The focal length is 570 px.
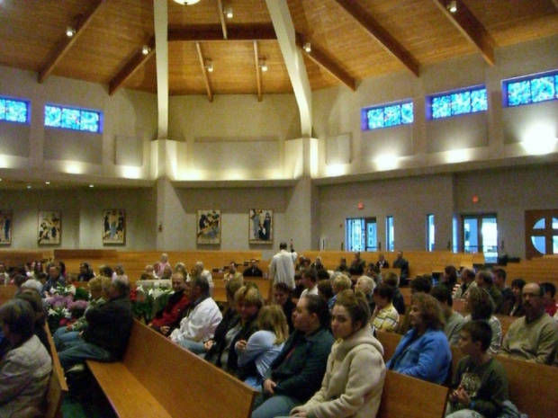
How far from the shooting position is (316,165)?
19797 millimetres

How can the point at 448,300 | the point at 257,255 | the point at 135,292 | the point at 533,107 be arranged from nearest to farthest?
1. the point at 448,300
2. the point at 135,292
3. the point at 533,107
4. the point at 257,255

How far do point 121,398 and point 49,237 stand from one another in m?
18.2

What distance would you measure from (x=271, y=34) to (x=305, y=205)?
230 inches

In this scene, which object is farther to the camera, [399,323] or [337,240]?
[337,240]

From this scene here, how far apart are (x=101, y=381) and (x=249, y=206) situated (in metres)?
16.0

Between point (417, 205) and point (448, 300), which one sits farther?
point (417, 205)

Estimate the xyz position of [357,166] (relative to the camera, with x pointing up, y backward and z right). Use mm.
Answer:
(1393, -18750, 2594)

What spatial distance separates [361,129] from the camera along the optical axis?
18.7m

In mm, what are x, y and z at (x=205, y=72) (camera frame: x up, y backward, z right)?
(4570, -19016, -2450)

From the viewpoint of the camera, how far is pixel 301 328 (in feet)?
11.4

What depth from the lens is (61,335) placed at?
6051 millimetres

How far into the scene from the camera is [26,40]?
16156 millimetres

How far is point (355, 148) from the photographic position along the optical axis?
18.9 metres

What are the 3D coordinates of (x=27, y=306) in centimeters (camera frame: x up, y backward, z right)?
(-58, -342, -151)

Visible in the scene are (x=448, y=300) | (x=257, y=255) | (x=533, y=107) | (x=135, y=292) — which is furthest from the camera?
(x=257, y=255)

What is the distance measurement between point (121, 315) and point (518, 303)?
413 cm

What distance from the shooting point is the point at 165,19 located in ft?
50.0

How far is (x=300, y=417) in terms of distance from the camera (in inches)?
116

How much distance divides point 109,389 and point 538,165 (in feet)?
43.8

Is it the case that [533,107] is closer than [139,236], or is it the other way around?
[533,107]

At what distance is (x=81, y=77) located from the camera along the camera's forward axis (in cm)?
1884

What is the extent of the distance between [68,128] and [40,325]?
16.2 metres
